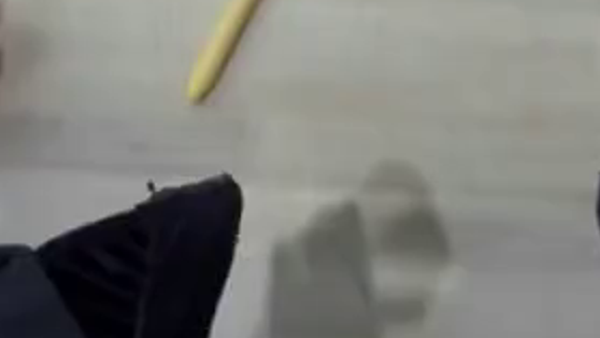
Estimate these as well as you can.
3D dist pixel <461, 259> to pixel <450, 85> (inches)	3.2
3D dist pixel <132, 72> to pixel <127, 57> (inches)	0.3
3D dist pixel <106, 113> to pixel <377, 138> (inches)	4.8
